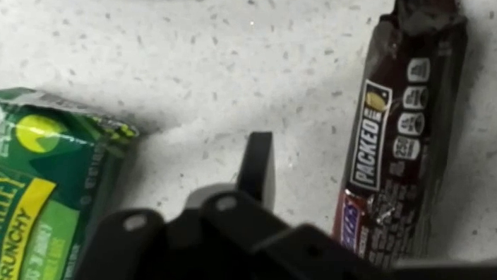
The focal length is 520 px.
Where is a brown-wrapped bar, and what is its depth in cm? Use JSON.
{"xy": [419, 37], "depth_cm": 15.1}
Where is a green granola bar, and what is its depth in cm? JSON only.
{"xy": [61, 145], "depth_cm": 17.7}
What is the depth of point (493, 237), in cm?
19.5
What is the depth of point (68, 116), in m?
0.18
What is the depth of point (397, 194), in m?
0.16
